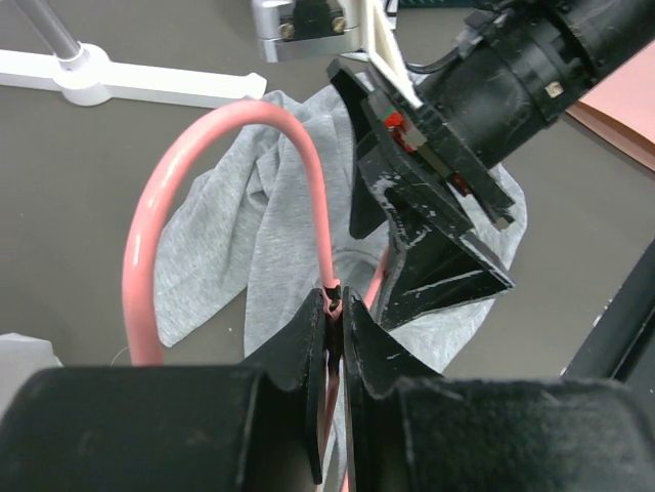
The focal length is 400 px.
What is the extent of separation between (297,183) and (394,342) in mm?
251

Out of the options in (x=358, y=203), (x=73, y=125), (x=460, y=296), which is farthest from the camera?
(x=73, y=125)

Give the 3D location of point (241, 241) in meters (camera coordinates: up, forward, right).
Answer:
(0.005, 0.347, -0.080)

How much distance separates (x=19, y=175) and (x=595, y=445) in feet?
1.568

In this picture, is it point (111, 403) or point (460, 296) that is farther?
point (460, 296)

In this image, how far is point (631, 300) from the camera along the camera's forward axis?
1.176 feet

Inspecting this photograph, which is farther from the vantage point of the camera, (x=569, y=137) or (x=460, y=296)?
(x=569, y=137)

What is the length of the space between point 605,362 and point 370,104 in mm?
318

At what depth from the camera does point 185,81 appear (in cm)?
39.9

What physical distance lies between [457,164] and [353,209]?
4.55 inches

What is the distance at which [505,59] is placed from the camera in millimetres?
167

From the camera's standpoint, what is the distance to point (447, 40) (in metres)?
0.456

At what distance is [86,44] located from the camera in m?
0.400

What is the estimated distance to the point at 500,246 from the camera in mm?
351

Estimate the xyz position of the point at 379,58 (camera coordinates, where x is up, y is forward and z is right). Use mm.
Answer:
(74, 156, 18)

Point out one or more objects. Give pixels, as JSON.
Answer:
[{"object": "hanger", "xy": [138, 236]}]

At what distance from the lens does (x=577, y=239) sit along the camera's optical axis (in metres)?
0.370

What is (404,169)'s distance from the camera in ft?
0.468
